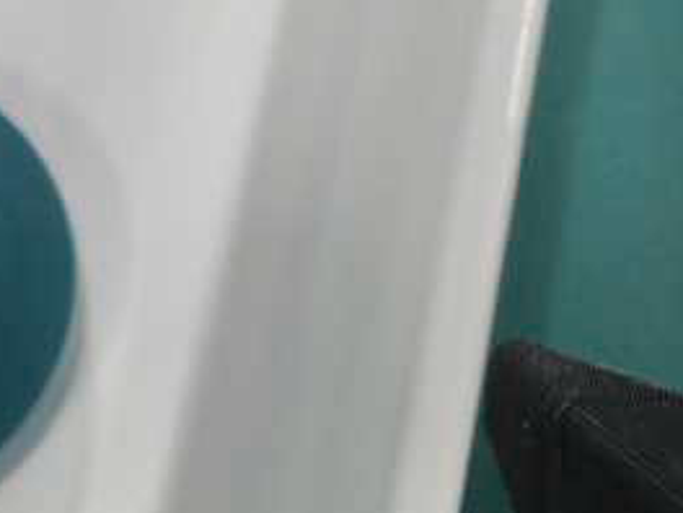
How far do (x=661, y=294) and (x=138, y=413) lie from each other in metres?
0.09

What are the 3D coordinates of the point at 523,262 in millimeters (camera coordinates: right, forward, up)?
(29, 269, -1)

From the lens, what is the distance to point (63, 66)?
0.888 ft

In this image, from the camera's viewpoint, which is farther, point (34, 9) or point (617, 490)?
point (34, 9)

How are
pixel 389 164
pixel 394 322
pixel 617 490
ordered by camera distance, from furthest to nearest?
pixel 389 164 → pixel 394 322 → pixel 617 490

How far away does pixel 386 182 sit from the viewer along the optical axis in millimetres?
255

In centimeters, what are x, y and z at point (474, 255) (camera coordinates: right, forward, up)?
(1.8, 22.7, 0.0)

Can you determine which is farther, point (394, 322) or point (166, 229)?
point (166, 229)

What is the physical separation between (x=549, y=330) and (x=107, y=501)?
2.95 inches

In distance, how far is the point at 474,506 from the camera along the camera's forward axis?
255 mm

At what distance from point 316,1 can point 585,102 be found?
4.8cm

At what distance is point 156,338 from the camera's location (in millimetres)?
258

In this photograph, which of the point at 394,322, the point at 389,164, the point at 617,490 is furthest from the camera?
the point at 389,164

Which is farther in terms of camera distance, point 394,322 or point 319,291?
point 319,291

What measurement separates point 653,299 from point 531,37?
5.4cm

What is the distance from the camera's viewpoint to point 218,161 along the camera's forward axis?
26.8 cm

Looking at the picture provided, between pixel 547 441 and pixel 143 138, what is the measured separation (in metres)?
0.14

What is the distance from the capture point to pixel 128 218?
263 mm

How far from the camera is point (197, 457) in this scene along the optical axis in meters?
0.25

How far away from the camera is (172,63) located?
27.3 cm

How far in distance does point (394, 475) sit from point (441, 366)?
16 millimetres

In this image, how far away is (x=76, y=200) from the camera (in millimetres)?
263

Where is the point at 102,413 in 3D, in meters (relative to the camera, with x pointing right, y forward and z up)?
(-0.037, 0.253, -0.024)
